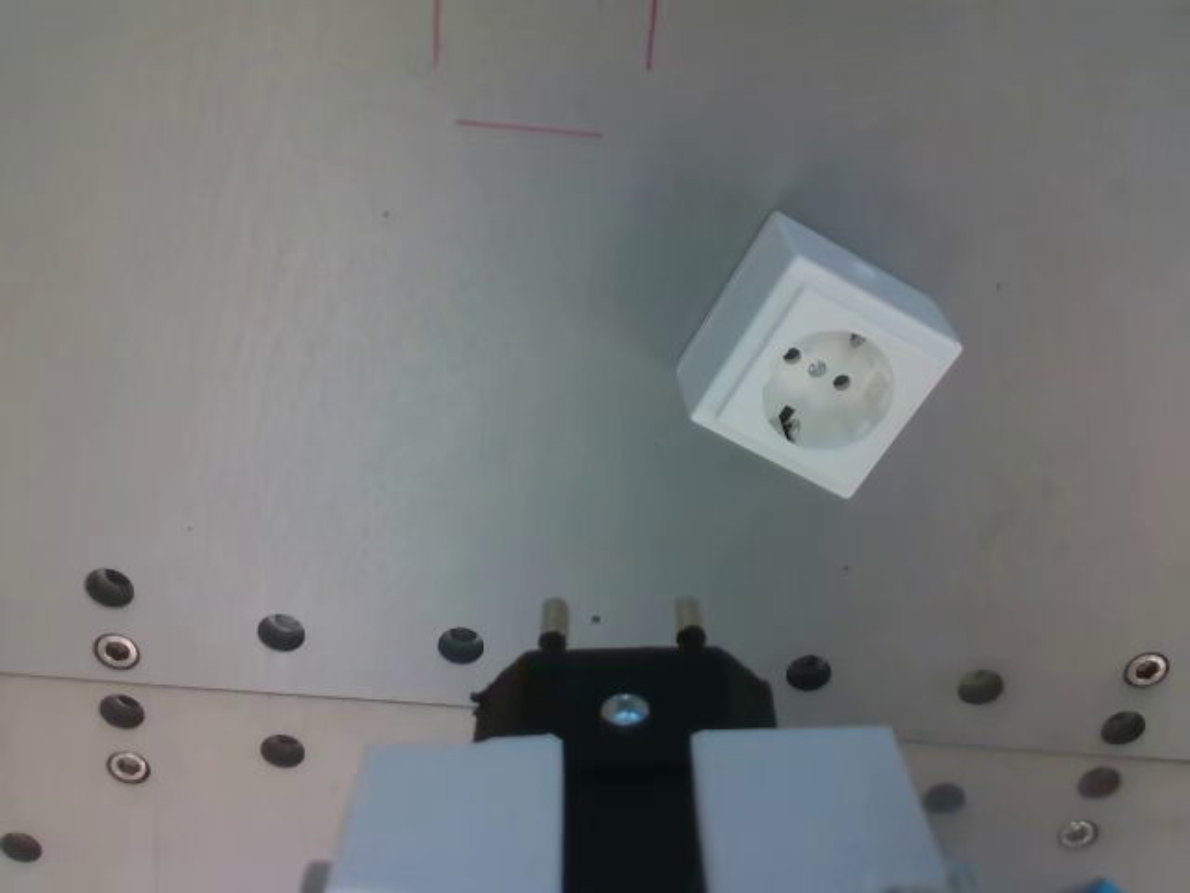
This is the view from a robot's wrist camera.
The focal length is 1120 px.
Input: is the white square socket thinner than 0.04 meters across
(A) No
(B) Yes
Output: A
